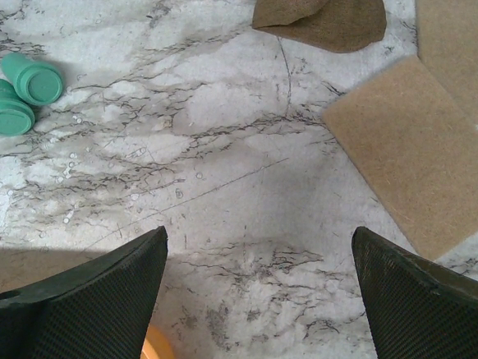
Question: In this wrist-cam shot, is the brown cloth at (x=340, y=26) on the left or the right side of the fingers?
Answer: right

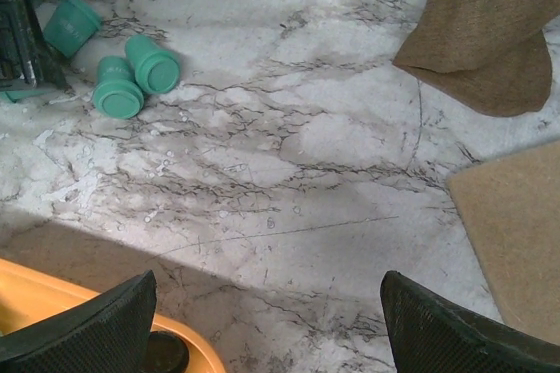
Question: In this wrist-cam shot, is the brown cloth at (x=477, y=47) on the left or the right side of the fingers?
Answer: right

